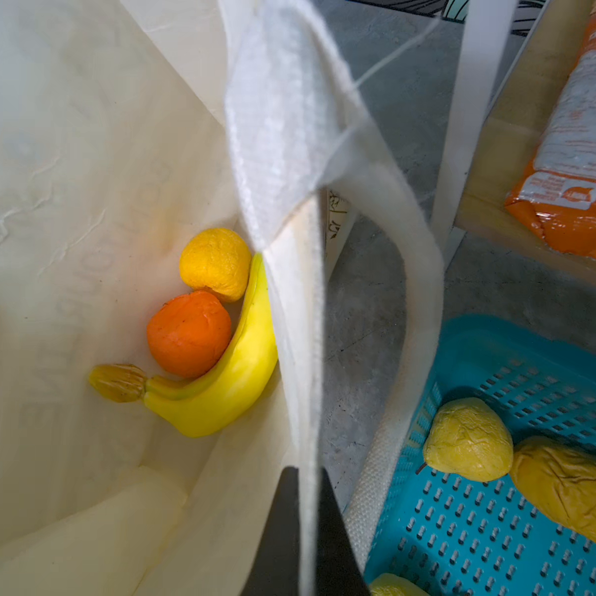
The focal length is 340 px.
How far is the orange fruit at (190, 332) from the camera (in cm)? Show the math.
True span ~ 6.5 cm
Opposite edges: (159, 364), (220, 303)
Span in pixels = sqrt((220 - 159)**2 + (364 - 303)**2) = 86 px
Distance from the camera = focal length * true span / span in pixels = 340 * 6.5 / 86 = 25.7 cm
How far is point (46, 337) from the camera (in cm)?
23.1
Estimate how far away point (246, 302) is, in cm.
25.9
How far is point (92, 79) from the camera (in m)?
0.188
